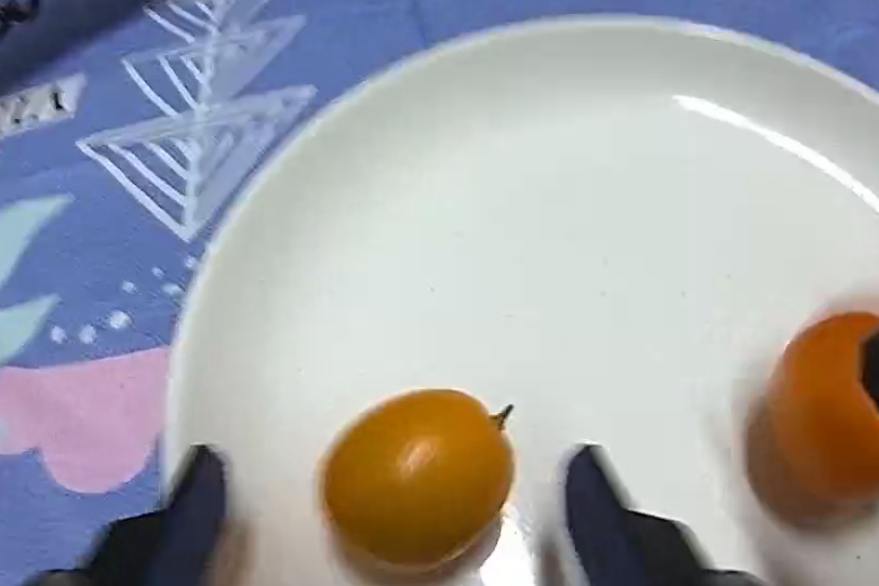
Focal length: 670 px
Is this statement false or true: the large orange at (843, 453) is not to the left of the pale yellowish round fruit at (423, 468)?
true
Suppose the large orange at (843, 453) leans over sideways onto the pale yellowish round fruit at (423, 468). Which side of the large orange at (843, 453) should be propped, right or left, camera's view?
left
